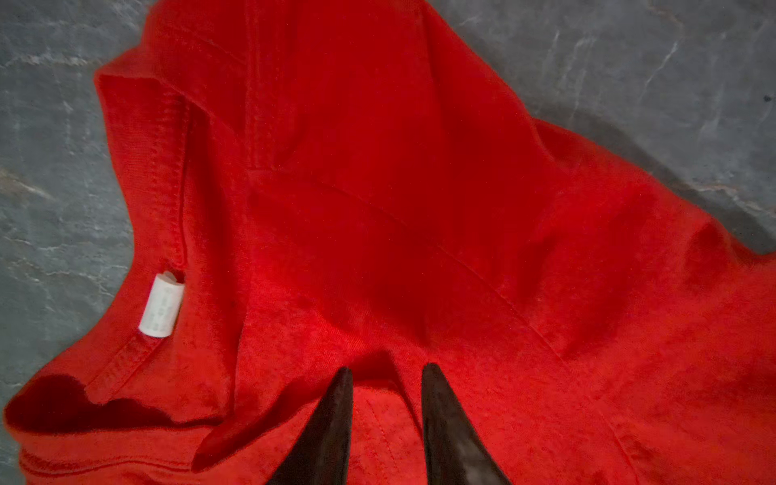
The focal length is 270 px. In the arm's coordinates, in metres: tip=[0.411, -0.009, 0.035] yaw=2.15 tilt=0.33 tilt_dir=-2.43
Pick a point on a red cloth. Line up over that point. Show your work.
Red cloth: pixel (384, 226)
Going straight down, the gripper lands at: (387, 359)
Offset right in the picture ≈ -0.001 m
Offset up in the picture ≈ 0.051 m
Picture right, in the arm's axes = (cos(yaw), sin(yaw)) = (cos(2.15), sin(2.15)) = (-0.547, 0.837)
Picture up, in the arm's axes = (-sin(yaw), cos(yaw)) = (-0.837, -0.547)
Move = offset right × picture right + offset up × picture up = -0.001 × (-0.547, 0.837) + 0.051 × (-0.837, -0.547) = (-0.042, -0.029) m
Target = tip + move = (0.411, -0.009) + (-0.042, -0.029) = (0.369, -0.038) m
Length of the move = √((-0.042)² + (-0.029)²) = 0.051 m
Lined up already (within 0.02 m)? 0.051 ≥ 0.02, so no
